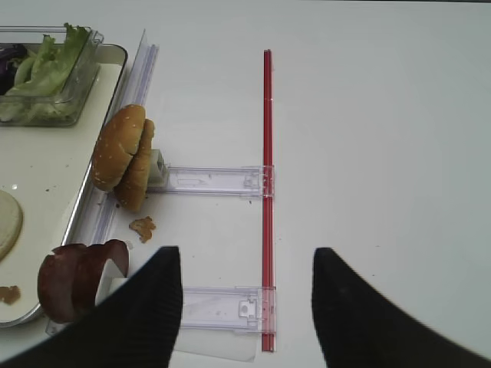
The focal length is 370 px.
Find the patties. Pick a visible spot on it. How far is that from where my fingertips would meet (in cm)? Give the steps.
Where the fingertips would meet: pixel (247, 276), depth ≈ 11.9 cm
Patties: pixel (142, 228), depth ≈ 37.0 cm
Ahead = object depth - fingertip depth = 37.0 - 11.9 = 25.1 cm
Right of the fingertips ≈ -10.3 cm
Down from the fingertips ≈ 2.2 cm
Total distance = sqrt(ahead^2 + right^2 + down^2) = sqrt(25.1^2 + (-10.3)^2 + 2.2^2) = 27.2 cm
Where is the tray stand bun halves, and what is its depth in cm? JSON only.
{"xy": [122, 158], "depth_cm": 31.7}
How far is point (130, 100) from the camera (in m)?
0.473
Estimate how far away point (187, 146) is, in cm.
43.1
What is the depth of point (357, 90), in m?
0.486
